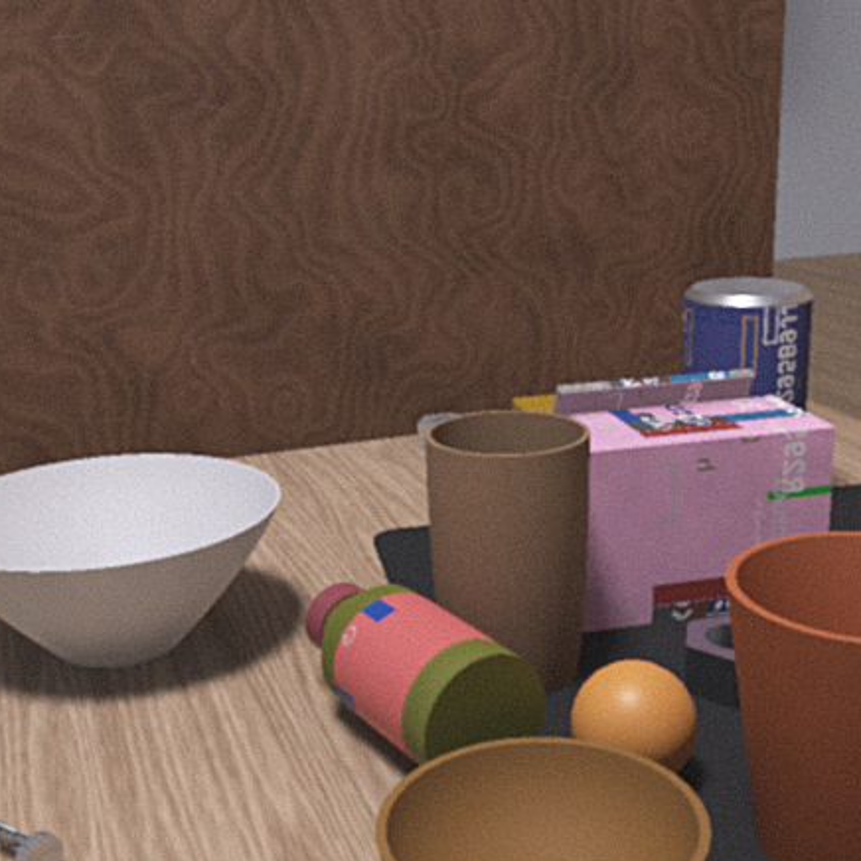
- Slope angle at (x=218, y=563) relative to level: 58 degrees
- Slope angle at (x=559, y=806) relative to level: 55 degrees
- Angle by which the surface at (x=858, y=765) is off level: 82 degrees
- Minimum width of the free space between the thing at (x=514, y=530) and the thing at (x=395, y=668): 0.004 m
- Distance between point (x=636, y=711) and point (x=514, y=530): 0.089 m
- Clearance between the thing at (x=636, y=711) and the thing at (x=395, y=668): 0.010 m
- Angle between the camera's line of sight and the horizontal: 16 degrees
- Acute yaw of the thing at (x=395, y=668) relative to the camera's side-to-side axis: 58 degrees
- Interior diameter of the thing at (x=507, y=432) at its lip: 0.060 m
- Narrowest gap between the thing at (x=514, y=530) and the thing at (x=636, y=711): 0.045 m
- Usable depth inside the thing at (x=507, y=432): 0.098 m
